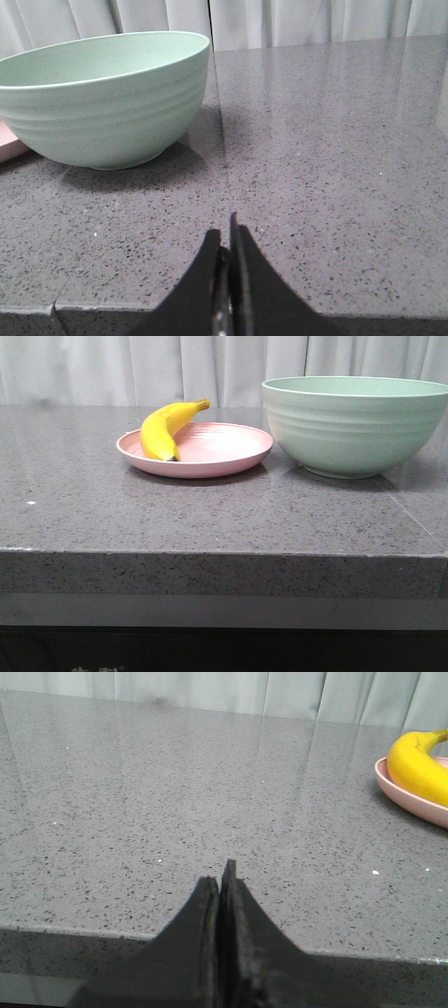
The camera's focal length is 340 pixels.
Left or right: where is the bowl at (104, 98) relative to the jaws? Answer in a sentence. Pretty sure it's left.
Give me the range from the camera to the bowl at (104, 98). Answer in a sentence. I'd say 23.2 centimeters.
What up/down adjustment of the end effector, in its own frame, centers it on the bowl at (104, 98)? Answer in a sentence. Jog 2.8 centimeters up.
